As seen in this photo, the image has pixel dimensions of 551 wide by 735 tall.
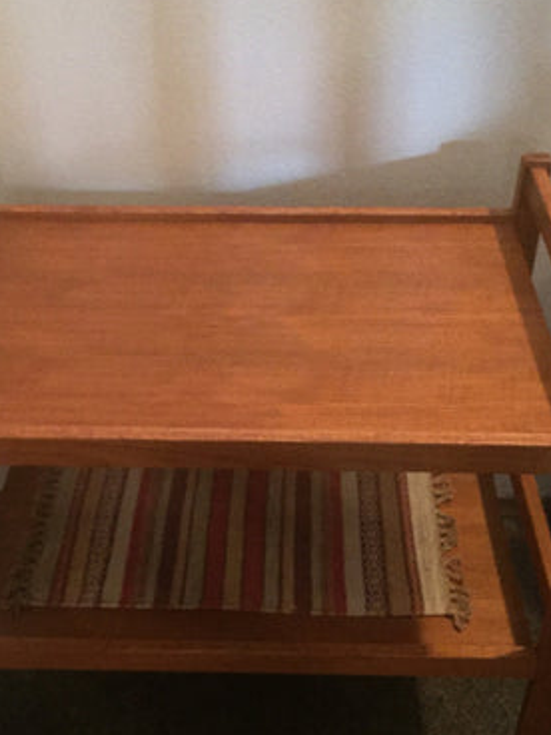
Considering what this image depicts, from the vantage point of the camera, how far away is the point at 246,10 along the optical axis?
4.00 ft

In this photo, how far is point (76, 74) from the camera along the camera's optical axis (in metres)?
1.26

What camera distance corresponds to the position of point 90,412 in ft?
3.11

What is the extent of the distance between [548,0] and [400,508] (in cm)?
64

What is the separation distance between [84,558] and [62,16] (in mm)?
661

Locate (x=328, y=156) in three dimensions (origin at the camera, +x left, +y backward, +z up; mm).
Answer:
(-69, -1320, 276)

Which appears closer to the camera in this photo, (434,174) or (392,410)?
(392,410)

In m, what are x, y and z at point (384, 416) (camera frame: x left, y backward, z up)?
(-0.10, -0.94, -0.05)

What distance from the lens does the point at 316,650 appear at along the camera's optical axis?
1.09m

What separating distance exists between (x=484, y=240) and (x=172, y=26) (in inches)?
18.1

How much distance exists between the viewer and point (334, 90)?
1.27 m

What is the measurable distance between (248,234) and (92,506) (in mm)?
413

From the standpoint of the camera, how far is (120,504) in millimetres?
1299

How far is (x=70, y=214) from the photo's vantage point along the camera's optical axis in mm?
1258

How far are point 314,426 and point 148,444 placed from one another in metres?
0.16

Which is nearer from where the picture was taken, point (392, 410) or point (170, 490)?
point (392, 410)

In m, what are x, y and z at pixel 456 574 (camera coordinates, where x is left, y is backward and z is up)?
(-0.22, -1.19, -0.25)

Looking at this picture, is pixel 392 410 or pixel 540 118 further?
pixel 540 118

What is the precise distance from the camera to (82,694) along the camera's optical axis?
53.4 inches

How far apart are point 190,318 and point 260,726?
0.59 meters

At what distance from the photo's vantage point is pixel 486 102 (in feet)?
4.21
